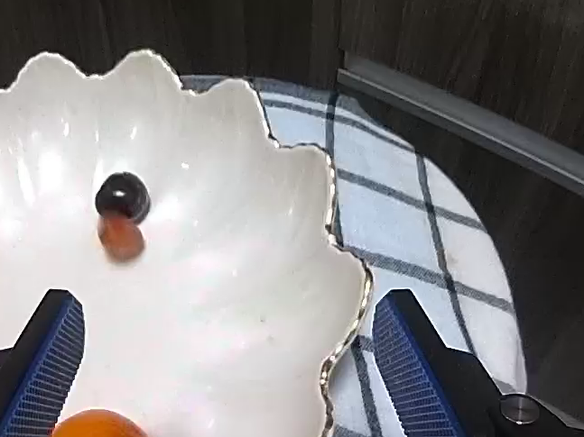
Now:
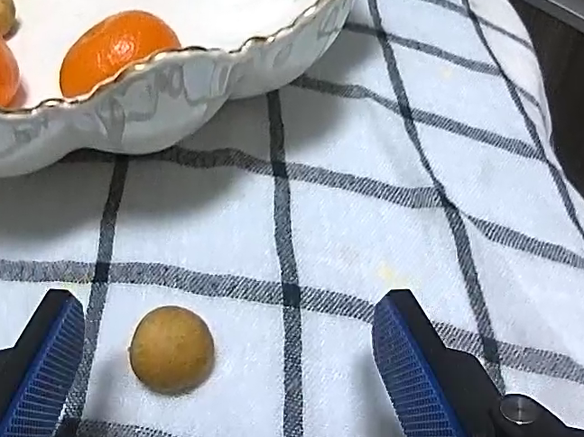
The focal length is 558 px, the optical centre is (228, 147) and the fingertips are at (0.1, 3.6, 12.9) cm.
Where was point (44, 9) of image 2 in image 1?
[1, 299]
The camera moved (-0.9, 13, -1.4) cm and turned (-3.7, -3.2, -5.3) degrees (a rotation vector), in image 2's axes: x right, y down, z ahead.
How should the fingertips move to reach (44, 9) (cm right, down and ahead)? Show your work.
In image 1: (1, 299)
Lens distortion: too large to triangulate
Depth ≈ 27.6 cm
Right of the camera ≈ -9.7 cm
Down from the camera ≈ -7.3 cm
From the fingertips = (right, down, depth) - fingertips = (-9.7, -7.3, 27.6) - (0.1, 3.6, 12.9) = (-9.8, -10.9, 14.7) cm
Between the fingers? no
